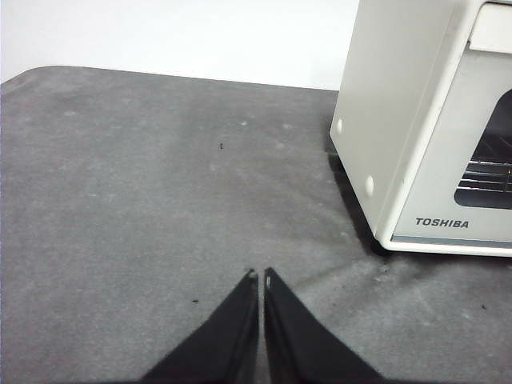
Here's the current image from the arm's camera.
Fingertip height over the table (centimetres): 11.9
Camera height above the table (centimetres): 21.1
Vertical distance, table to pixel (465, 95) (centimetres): 15.1
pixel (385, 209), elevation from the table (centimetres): 5.8
